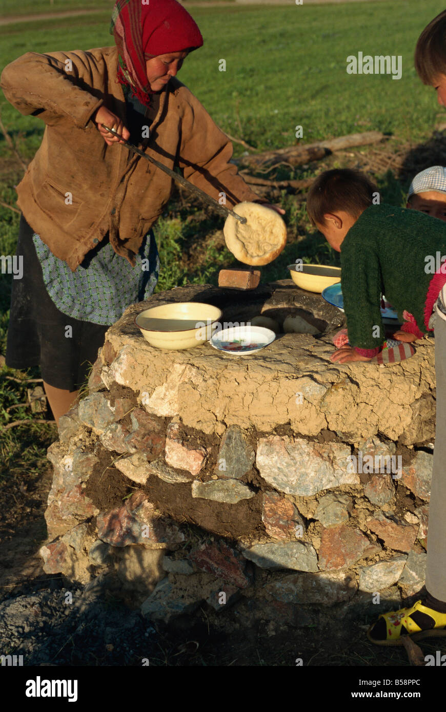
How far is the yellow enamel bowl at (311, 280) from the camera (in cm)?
330.7
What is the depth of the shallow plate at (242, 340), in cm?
281.8
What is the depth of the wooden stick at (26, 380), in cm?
435.9
